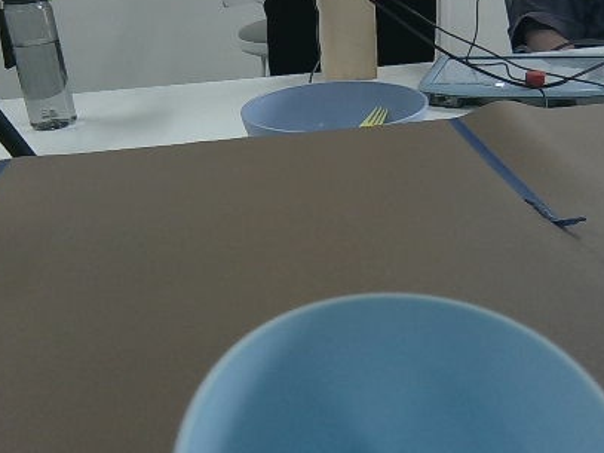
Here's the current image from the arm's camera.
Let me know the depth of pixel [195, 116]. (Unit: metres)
around 1.072m
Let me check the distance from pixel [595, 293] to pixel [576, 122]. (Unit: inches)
around 11.3in
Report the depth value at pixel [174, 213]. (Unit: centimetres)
around 48.5cm
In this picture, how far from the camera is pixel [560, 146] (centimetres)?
around 54.3cm
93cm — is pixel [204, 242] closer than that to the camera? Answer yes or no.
yes
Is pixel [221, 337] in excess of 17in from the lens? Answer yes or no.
no
